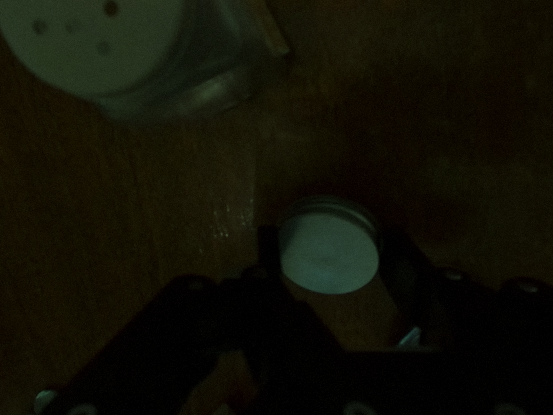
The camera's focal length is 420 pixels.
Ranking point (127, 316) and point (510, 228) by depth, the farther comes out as point (127, 316).
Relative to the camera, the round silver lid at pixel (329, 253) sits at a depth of 0.161 m.
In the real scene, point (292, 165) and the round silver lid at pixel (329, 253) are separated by 0.045 m, point to point.
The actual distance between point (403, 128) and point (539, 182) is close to 0.057 m.
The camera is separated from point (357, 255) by 0.160 m.
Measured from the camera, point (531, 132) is 0.170 m away.
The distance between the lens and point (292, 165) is 0.185 m.
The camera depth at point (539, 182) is 0.174 m.
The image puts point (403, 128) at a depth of 0.176 m.
